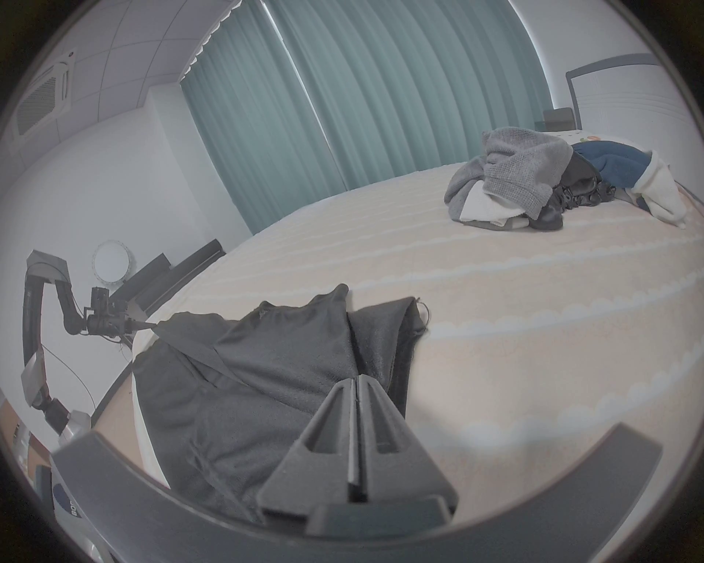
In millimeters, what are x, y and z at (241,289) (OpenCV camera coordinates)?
(-261, 19, 409)

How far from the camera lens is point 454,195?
0.33m

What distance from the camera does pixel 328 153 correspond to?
138.2cm

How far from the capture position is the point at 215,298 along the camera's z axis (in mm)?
441

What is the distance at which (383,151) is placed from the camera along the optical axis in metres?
1.23

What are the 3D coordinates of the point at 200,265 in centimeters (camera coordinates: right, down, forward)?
(-177.3, -18.4, 185.2)

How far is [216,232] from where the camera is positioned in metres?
2.03

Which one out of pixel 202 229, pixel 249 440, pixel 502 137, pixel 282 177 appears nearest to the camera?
pixel 249 440

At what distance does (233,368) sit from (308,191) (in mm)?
1806

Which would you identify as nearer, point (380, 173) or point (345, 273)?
point (345, 273)

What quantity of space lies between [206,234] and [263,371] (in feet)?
8.41

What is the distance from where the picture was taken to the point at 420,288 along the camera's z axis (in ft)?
0.63

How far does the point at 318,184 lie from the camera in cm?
159.9

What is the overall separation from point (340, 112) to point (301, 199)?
887 mm

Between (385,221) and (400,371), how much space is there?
1.137 feet

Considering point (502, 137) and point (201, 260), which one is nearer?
point (502, 137)

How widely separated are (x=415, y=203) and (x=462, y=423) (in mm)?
465

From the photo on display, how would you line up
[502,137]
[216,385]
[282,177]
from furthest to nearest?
[282,177], [502,137], [216,385]

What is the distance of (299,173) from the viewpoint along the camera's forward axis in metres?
1.59

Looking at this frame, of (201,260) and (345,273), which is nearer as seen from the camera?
(345,273)

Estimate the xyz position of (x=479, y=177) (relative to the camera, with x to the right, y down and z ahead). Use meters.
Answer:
(0.227, -0.184, 0.272)

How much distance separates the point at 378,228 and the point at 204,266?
7.464 ft

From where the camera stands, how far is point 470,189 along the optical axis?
268 millimetres
